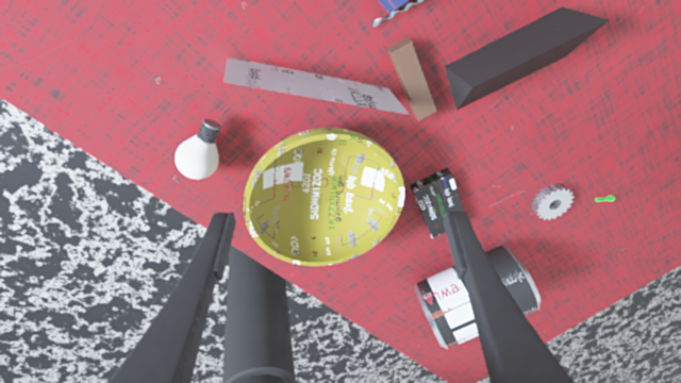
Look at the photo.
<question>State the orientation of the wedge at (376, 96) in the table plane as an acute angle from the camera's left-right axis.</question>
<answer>14°</answer>
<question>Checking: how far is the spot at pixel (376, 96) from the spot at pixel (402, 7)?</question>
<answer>63 millimetres</answer>
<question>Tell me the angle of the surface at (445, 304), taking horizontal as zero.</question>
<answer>62°</answer>
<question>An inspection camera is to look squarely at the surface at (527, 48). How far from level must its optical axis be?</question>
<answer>0°</answer>
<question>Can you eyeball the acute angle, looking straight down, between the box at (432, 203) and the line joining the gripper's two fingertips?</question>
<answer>66°</answer>
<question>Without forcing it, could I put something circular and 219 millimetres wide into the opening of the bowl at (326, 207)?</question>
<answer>no</answer>
